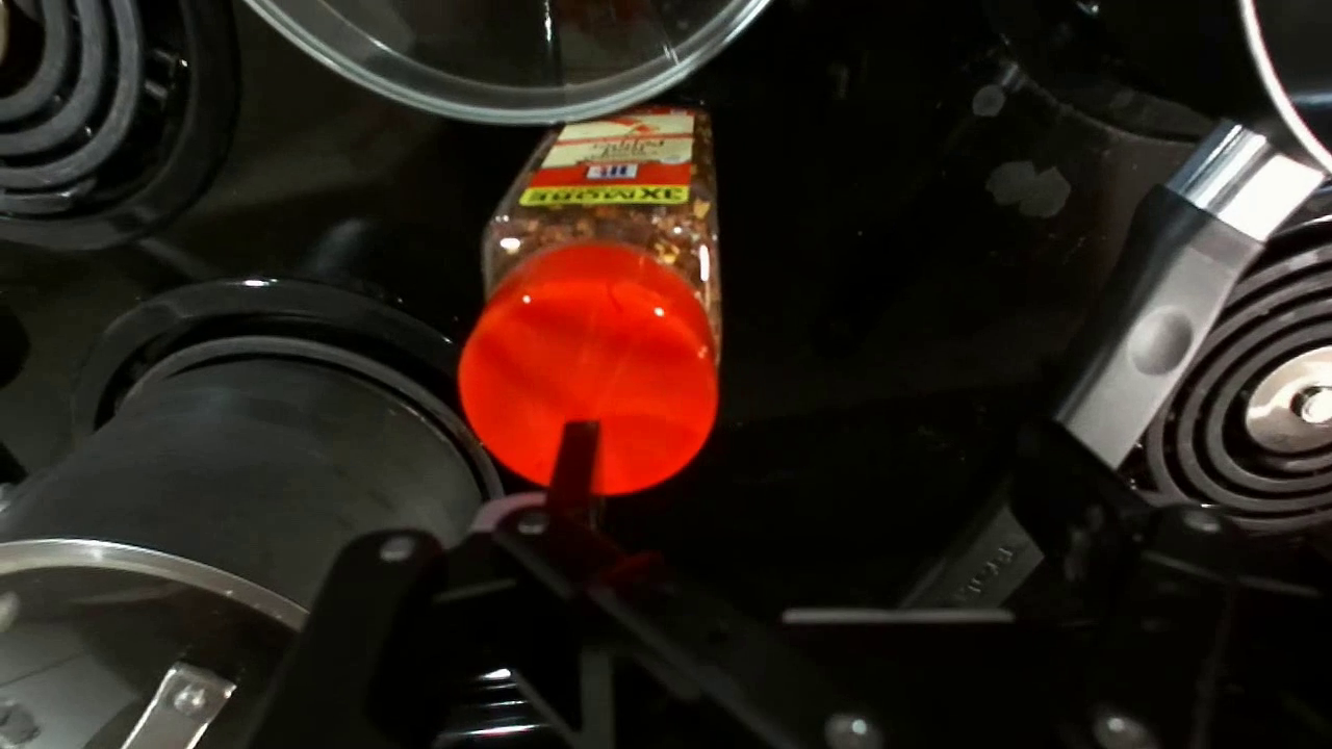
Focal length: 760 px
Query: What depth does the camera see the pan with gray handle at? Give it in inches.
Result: The range from the camera to the pan with gray handle is 6.7 inches.
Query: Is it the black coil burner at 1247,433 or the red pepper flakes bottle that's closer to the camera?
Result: Of the black coil burner at 1247,433 and the red pepper flakes bottle, nearest the camera position is the red pepper flakes bottle.
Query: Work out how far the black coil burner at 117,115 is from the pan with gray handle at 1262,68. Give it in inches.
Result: A straight line from the black coil burner at 117,115 to the pan with gray handle at 1262,68 would be 13.5 inches long.
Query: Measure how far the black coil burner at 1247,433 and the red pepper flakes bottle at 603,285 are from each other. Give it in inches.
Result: Straight-line distance, the black coil burner at 1247,433 to the red pepper flakes bottle at 603,285: 12.9 inches.
